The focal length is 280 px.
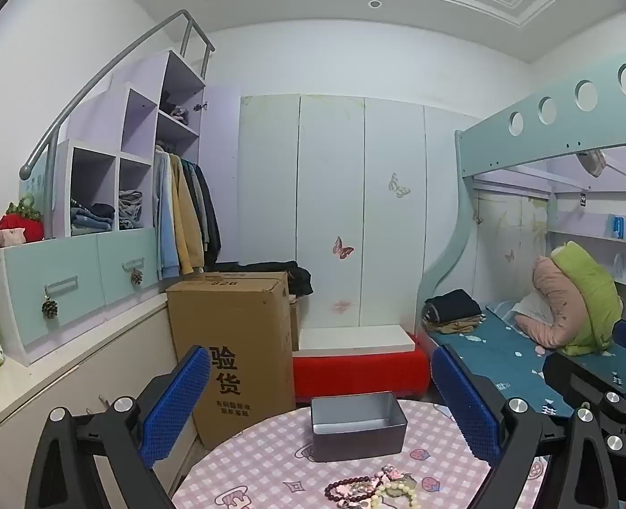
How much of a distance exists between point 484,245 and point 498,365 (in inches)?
35.46

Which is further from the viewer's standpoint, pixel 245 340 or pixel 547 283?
pixel 547 283

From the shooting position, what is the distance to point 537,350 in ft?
3.37

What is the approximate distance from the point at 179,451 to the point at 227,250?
1.13 metres

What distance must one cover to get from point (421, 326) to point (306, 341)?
0.73 m

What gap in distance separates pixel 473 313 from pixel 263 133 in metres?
1.66

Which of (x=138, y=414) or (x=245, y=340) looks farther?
(x=245, y=340)

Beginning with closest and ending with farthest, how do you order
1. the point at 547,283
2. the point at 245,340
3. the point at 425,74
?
the point at 245,340, the point at 547,283, the point at 425,74

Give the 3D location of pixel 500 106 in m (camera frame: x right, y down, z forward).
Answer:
(1.396, -1.157, 1.511)

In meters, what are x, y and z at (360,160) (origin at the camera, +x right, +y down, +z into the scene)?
(0.284, -0.574, 1.589)

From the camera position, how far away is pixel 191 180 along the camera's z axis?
1.30 meters

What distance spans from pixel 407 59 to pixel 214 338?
203.9 centimetres

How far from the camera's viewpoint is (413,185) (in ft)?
5.25

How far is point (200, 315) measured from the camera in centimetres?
94.9

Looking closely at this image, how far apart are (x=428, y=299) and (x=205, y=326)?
4.208 feet

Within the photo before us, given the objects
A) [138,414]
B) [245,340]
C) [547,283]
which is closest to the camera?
[138,414]

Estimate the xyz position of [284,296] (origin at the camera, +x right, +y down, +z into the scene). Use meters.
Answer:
(-0.117, 0.174, 1.137)

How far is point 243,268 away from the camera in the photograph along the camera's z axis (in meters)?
1.52

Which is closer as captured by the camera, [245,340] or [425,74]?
[245,340]

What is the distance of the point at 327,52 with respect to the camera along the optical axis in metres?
1.50

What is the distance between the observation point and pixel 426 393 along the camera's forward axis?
57.53 inches

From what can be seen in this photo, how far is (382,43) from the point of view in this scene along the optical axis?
4.872 ft

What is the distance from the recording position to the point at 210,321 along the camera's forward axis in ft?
3.12
